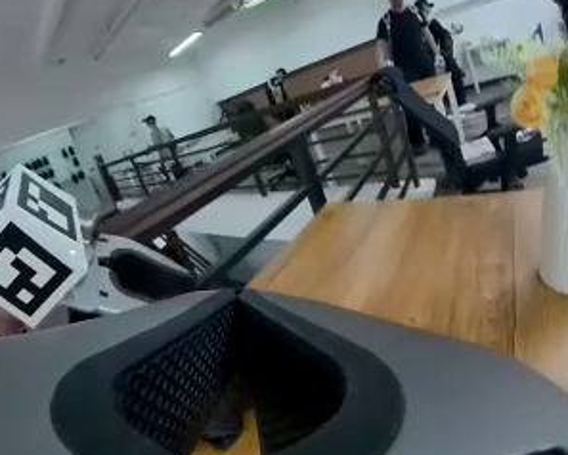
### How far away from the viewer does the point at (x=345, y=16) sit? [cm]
456.0

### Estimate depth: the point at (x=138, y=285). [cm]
27.5

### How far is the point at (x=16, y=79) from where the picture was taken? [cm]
373.3

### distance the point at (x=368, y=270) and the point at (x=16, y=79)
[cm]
681.1

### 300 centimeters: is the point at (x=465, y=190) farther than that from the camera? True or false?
False.

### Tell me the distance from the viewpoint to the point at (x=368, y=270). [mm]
556

